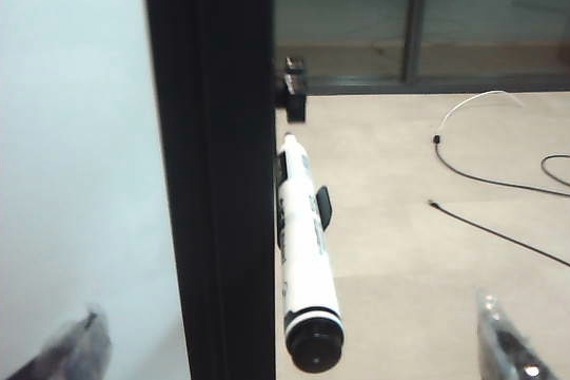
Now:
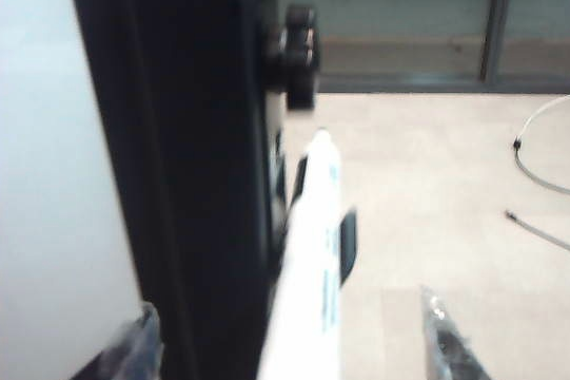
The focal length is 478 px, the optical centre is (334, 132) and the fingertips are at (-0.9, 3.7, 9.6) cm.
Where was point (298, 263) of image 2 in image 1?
[297, 215]
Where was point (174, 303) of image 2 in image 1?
[213, 252]
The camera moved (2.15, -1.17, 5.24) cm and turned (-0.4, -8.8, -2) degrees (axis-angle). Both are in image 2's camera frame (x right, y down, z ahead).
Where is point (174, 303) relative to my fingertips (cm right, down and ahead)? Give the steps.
In image 1: (213, 252)
Lens distortion: small
Without the rotation = (213, 252) rotated by (0.4, 8.8, 2) degrees = (285, 242)
Shift in x = 285 - 174 = 111 px
Pixels from centre = 285 - 334 = -49 px
Depth = (focal length * move right - pixels from centre * move ahead) / shift = (478 * 2.15 - (-49) * 5.24) / 111 = (1027.7 - (-256.76)) / 111 = 1284.46 / 111 = 11.6 cm
Right of the camera = (x - centre x) * depth / focal length = (174 - 334) * 11.6 / 478 = -3.9 cm
Down from the camera = (y - centre y) * depth / focal length = (303 - 132) * 11.6 / 478 = 4.1 cm
Offset = (right, down, depth) - fingertips = (-3.9, 4.1, 11.6) - (-0.9, 3.7, 9.6) = (-3.0, 0.4, 2.0) cm
Would the fingertips close on that exact spot? maybe
